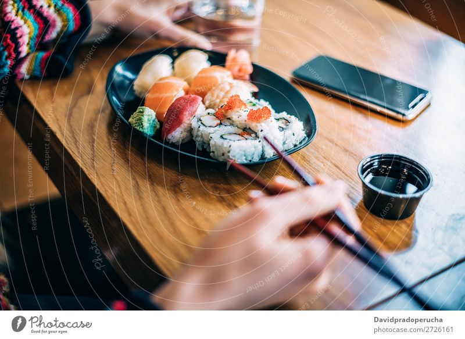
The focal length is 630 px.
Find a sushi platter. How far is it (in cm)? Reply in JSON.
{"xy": [209, 104], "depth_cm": 63.0}
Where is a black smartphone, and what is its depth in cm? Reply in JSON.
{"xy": [363, 88], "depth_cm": 68.9}
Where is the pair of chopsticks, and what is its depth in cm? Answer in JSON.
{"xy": [342, 220], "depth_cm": 52.9}
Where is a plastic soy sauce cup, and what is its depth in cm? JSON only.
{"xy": [393, 185], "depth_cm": 54.1}
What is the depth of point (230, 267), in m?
0.513
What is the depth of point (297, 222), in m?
0.523
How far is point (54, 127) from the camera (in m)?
0.626
